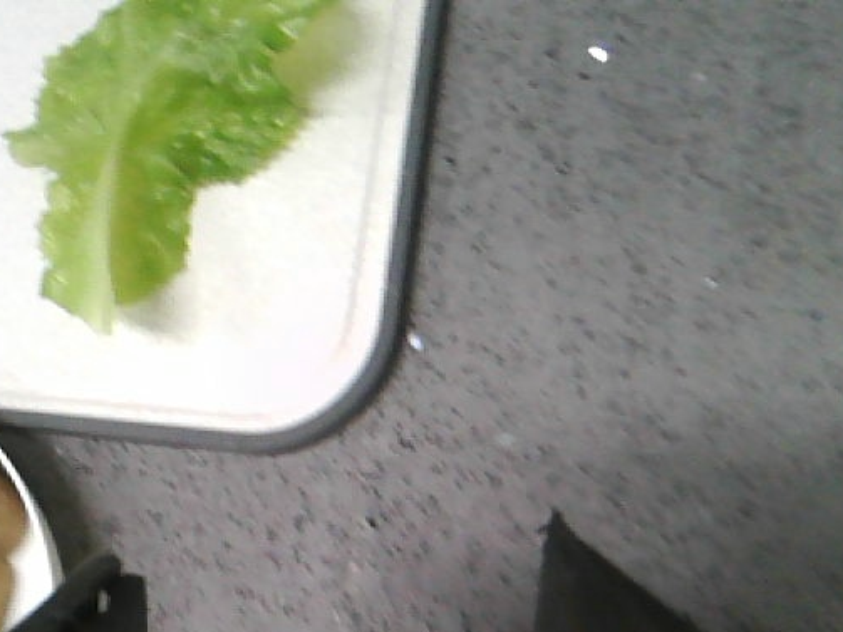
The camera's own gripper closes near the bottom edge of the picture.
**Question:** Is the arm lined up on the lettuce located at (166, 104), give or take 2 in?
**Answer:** no

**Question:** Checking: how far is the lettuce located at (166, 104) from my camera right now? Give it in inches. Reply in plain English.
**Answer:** Roughly 11.2 in.

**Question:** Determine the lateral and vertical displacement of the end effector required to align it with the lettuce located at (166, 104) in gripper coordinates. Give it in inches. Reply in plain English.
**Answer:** Move the gripper 2.3 in left and 2.4 in up.

